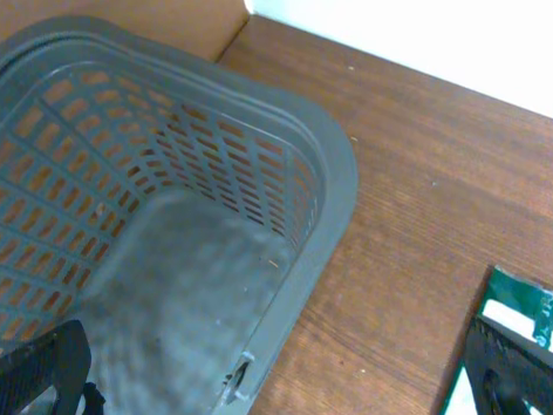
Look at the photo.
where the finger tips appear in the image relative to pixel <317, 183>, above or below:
below
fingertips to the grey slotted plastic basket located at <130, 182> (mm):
428
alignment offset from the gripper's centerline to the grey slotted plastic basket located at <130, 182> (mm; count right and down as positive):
(-186, 112)
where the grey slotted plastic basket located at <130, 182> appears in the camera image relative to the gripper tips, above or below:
above
